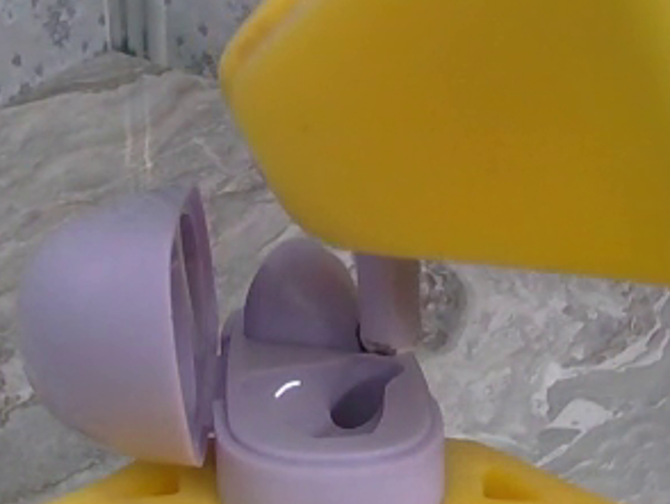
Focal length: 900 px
Guess how far pixel (520, 281) is from the lens. [meters] Tell me briefly.
Answer: Roughly 0.588 m.
Guess how far pixel (172, 126) is from the lens. [meters] Tell me briefly.
Answer: Roughly 0.720 m.
Guess how far pixel (495, 340) is from the lens. [meters] Tell me briefly.
Answer: Roughly 0.538 m.
Guess how far pixel (582, 288) is from the lens. [meters] Tell me briefly.
Answer: Roughly 0.587 m.
Guess how far pixel (468, 391) is from the lens. [meters] Tell me briefly.
Answer: Roughly 0.502 m.
Guess how far pixel (256, 473) is from the lens. [meters] Tell me briefly.
Answer: Roughly 0.074 m.
